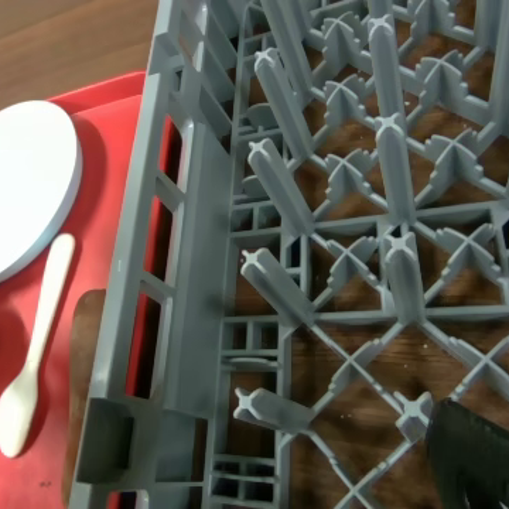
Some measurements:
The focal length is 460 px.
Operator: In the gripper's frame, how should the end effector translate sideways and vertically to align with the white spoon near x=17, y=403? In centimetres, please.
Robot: 13.0 centimetres left; 15.0 centimetres down
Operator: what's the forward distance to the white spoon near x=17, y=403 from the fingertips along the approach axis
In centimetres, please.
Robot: 16.6 centimetres
